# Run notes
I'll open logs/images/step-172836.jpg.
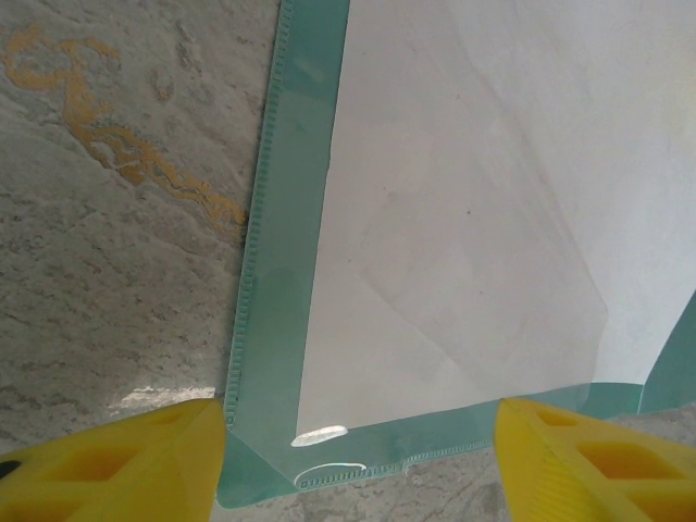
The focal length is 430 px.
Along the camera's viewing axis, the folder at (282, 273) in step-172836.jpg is 123 mm out.
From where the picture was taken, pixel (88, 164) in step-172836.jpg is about 95 mm away.
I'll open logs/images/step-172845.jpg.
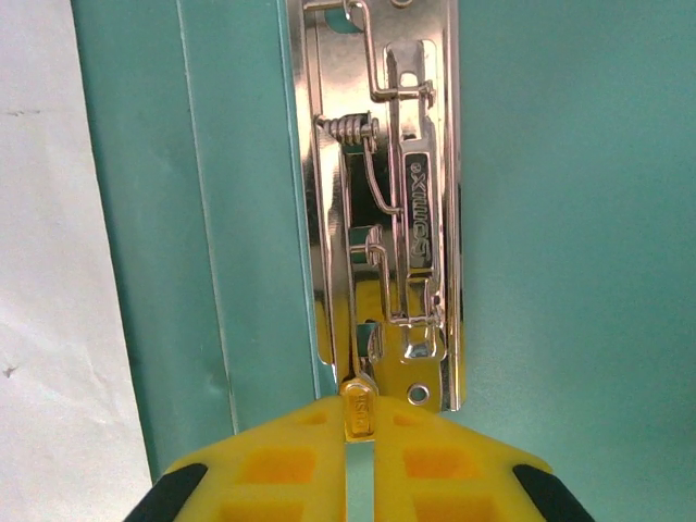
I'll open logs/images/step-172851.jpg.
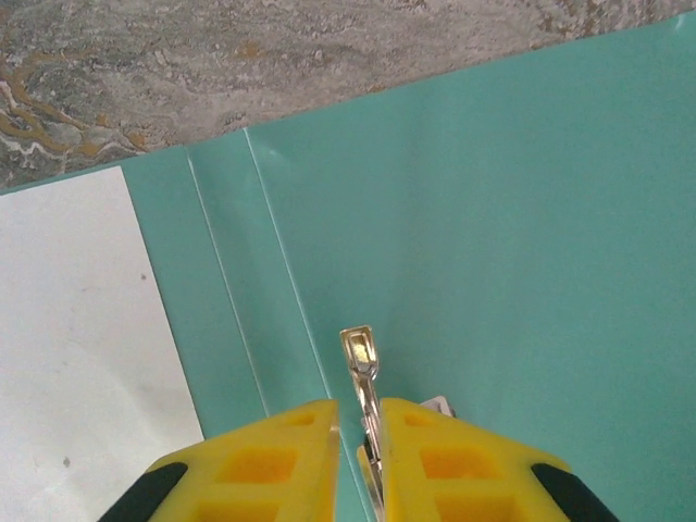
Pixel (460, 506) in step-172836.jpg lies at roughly 190 mm from the camera.
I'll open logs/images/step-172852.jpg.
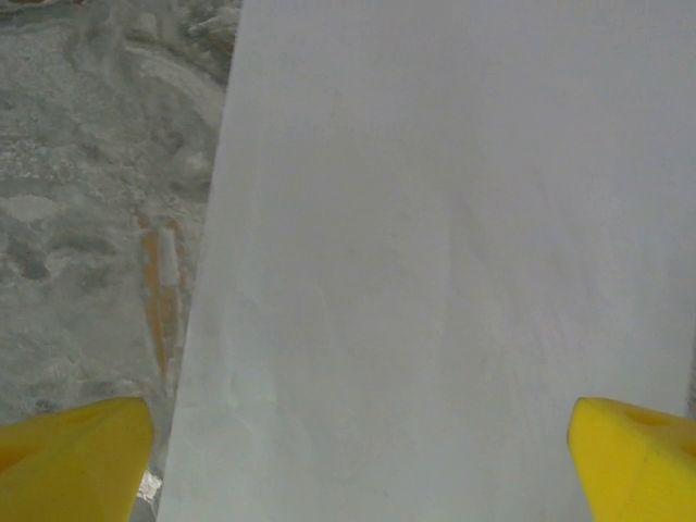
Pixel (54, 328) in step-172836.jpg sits 97 mm from the camera.
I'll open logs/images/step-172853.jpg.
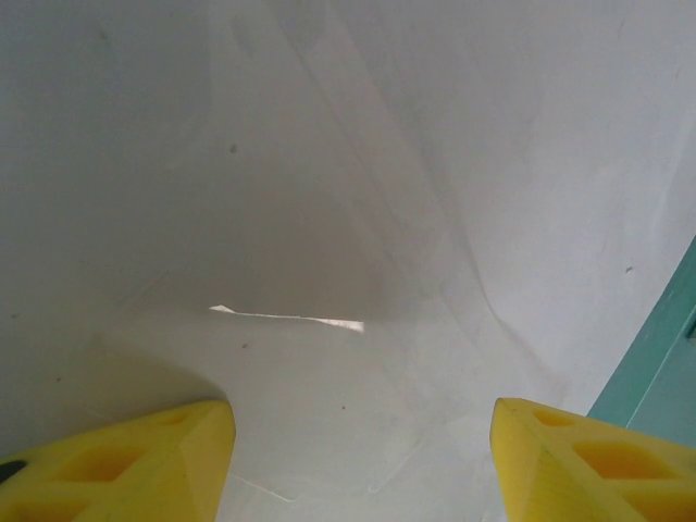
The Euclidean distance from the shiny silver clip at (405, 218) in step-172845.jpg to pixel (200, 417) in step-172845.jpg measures 65 mm.
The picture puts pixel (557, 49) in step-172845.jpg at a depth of 91 mm.
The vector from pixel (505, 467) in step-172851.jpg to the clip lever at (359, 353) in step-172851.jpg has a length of 77 mm.
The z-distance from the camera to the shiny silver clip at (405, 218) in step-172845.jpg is 85 mm.
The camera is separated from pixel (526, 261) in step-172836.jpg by 180 mm.
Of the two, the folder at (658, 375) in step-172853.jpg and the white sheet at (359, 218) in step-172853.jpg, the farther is the folder.
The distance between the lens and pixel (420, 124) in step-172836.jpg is 139 mm.
